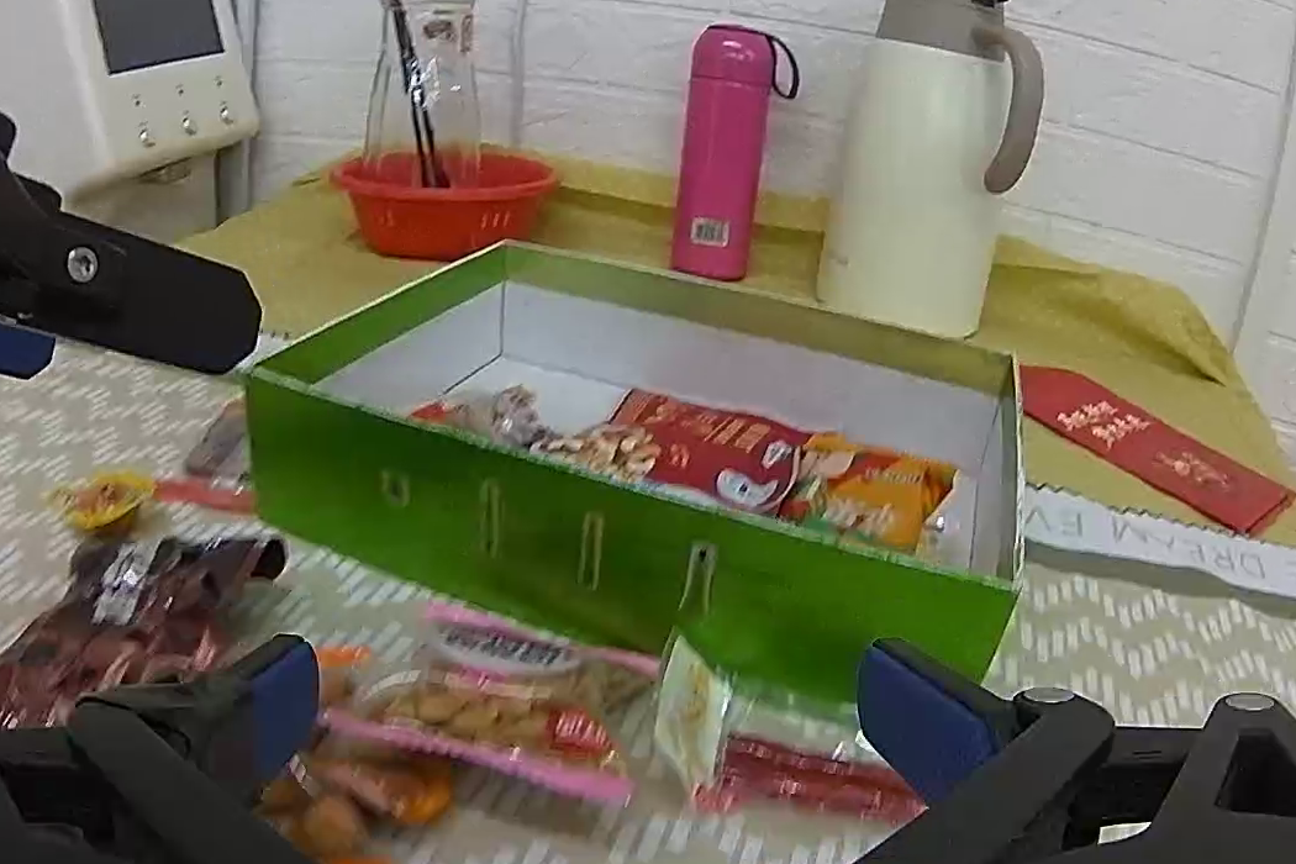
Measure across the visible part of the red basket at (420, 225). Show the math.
Physical size ≈ 14.8 cm
Edge pixels: (354, 212), (542, 201)
Size in pixels = √((542 − 354)² + (212 − 201)²) = 188 px
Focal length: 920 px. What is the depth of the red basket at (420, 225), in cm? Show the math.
Distance = focal length × physical size / size in pixels = 920 × 14.8 / 188 = 72.4 cm
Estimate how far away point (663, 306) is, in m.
0.48
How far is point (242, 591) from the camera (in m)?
0.30
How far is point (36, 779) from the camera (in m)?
0.07
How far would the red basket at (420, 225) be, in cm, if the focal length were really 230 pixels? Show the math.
Distance = focal length × physical size / size in pixels = 230 × 14.8 / 188 = 18.1 cm
